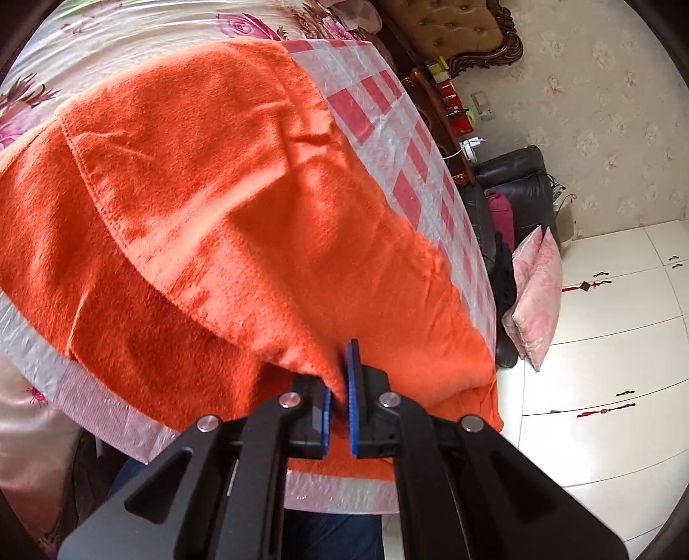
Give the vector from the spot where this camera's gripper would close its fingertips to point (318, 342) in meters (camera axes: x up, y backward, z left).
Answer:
(0.012, 0.028, 0.010)

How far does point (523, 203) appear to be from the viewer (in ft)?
3.52

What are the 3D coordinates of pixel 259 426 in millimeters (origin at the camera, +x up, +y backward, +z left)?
(-39, -63, 23)

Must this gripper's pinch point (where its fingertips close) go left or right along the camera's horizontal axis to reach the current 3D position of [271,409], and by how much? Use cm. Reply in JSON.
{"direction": "left", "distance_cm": 2.1}

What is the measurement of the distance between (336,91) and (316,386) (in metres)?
0.25

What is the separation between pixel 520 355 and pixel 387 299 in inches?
55.98

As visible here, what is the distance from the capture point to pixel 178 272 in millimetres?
87

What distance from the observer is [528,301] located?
0.94 meters

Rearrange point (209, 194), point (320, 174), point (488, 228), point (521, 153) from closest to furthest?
point (209, 194), point (320, 174), point (488, 228), point (521, 153)

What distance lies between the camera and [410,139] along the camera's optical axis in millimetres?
341

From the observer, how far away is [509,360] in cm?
117.0

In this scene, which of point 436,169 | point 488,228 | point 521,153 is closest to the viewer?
point 436,169

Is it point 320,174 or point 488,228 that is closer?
point 320,174

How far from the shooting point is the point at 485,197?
3.539 ft

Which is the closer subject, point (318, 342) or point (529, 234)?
point (318, 342)

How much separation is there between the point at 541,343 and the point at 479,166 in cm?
96.5

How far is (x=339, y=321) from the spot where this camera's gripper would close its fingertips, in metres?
0.03

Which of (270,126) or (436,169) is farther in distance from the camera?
(436,169)

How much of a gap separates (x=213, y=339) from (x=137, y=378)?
38mm

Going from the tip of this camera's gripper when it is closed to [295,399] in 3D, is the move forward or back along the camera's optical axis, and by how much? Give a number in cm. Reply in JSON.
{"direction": "back", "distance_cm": 5.5}

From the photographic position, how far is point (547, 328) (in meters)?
0.99

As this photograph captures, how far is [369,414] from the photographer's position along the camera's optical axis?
74 millimetres

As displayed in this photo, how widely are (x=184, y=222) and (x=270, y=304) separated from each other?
0.05 metres

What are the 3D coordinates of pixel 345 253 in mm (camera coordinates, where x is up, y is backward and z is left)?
(20, -171, -1)

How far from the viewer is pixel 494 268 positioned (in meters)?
0.90

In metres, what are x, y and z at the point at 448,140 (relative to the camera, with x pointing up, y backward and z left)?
(0.587, -0.919, -0.434)

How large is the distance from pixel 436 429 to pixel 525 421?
4.784 ft
